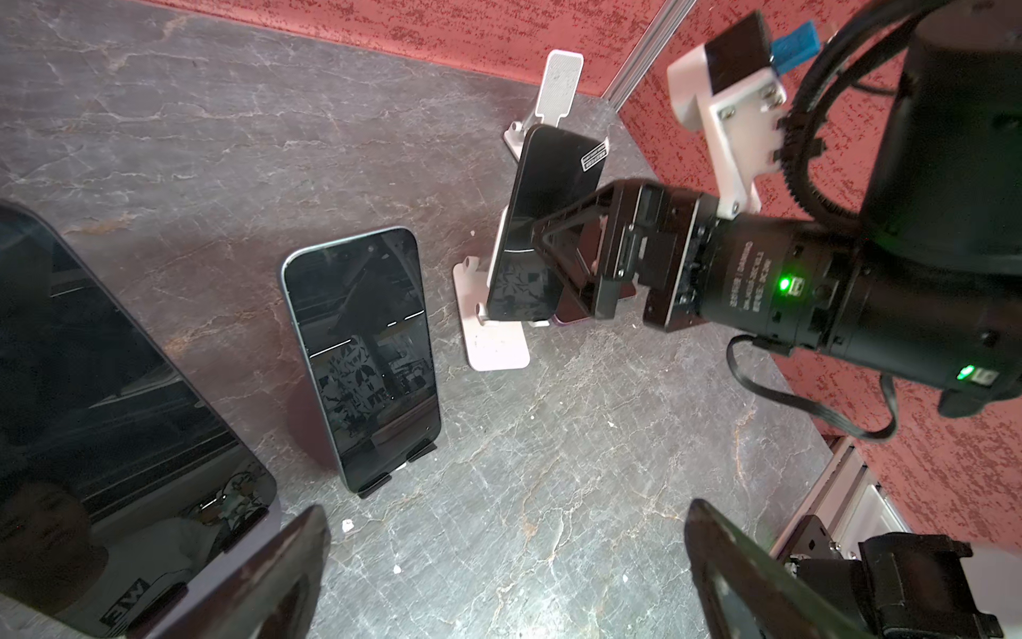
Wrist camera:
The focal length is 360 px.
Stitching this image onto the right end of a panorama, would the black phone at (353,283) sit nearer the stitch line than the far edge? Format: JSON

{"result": "yes"}

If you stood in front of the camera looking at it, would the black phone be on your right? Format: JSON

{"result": "yes"}

